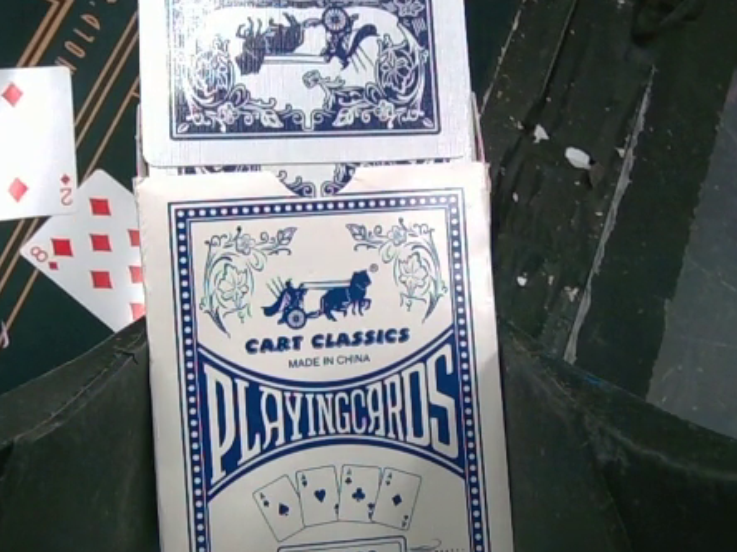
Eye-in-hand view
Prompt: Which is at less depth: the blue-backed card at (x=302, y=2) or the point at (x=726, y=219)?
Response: blue-backed card at (x=302, y=2)

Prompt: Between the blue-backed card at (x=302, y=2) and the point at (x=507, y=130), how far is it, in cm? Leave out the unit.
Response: 31.3

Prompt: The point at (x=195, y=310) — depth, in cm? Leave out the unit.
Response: 11.5

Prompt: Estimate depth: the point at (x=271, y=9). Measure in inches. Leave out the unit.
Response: 4.8

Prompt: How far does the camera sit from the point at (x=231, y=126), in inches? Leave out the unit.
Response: 4.7

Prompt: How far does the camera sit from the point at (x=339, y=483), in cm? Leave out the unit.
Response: 11.4

